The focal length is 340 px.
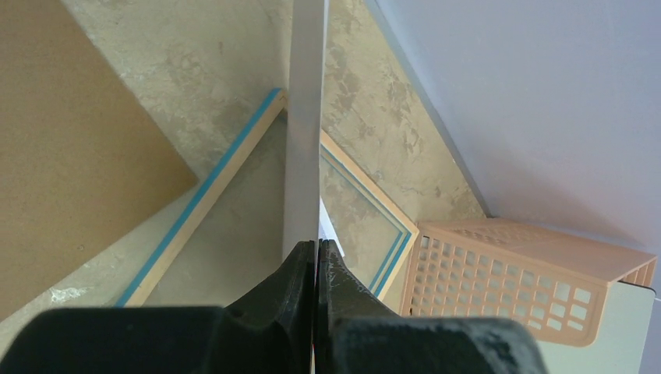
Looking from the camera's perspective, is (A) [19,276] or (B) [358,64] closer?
(A) [19,276]

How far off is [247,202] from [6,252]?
0.660ft

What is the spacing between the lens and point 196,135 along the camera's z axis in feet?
1.092

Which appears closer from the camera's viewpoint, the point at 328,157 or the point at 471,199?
the point at 328,157

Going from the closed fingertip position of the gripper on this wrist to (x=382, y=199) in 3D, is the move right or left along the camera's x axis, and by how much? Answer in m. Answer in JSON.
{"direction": "right", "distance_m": 0.078}

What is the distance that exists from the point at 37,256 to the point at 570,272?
54.6cm

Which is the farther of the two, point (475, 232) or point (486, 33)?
point (475, 232)

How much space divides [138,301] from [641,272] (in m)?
0.712

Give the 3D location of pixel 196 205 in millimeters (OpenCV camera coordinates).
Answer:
(-138, 15, 330)

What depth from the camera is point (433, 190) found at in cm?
59.6

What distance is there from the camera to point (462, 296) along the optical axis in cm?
51.4

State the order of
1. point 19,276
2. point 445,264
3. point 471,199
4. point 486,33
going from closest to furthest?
point 19,276, point 486,33, point 445,264, point 471,199

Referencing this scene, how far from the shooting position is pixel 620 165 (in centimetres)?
45.9

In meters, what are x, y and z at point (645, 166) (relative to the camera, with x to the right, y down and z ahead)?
(0.408, -0.032, 0.437)

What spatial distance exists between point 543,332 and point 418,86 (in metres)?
0.384

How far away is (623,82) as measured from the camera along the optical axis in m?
0.365

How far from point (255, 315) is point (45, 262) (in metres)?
0.306

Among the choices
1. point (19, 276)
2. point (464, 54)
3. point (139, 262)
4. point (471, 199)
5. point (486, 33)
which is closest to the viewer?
point (19, 276)

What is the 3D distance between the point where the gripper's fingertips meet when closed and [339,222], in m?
0.325

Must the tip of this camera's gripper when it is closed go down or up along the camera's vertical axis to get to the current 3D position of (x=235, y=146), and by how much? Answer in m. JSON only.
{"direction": "up", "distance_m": 0.071}

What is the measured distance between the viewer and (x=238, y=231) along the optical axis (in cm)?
37.9

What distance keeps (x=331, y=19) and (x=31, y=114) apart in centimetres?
31.3

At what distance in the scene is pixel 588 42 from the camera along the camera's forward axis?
1.150ft

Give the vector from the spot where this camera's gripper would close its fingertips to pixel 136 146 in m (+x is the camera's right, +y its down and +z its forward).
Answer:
(-0.173, -0.065, 0.154)

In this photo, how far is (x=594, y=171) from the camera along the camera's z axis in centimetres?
49.3

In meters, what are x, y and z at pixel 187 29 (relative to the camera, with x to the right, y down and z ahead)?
(-0.139, -0.150, 0.311)
